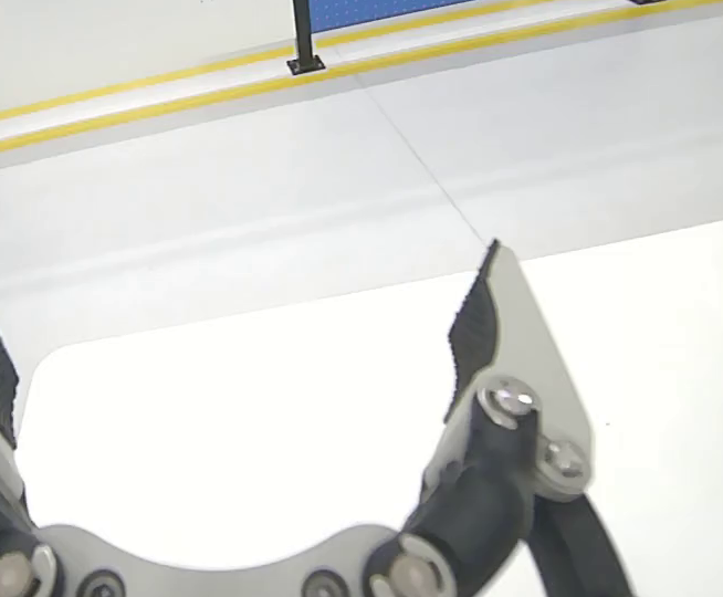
Input: depth of the point at (98,260)
Reply in plain English.
Output: Around 54.4 inches.
Input: Seen from the camera, which is farther off, the point at (229,330) or the point at (62,515)? Reply in plain English.
Output: The point at (229,330) is farther.
Input: Of the point at (661,521) and the point at (559,81), which has the smaller depth? Reply in plain English.
Output: Going with the point at (661,521).
Input: The point at (543,292) is how far from the camera? Reply in plain English.
Output: Looks like 19.4 inches.
